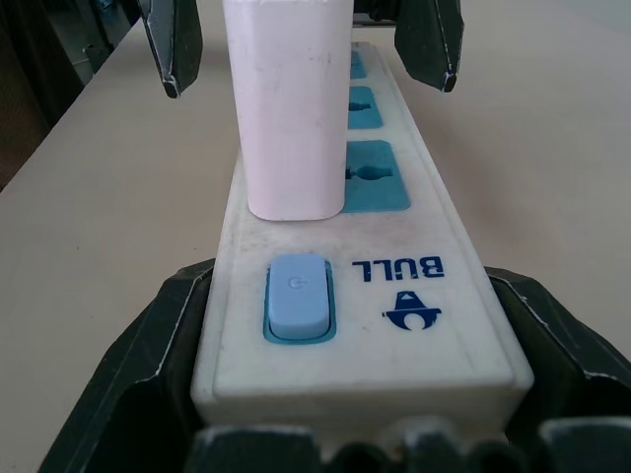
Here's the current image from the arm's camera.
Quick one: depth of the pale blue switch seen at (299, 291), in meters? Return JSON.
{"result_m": 0.071}
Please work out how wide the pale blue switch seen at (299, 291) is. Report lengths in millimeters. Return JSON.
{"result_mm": 11}
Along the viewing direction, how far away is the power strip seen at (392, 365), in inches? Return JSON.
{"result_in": 2.6}
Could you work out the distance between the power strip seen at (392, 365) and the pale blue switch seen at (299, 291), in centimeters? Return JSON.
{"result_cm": 2.1}
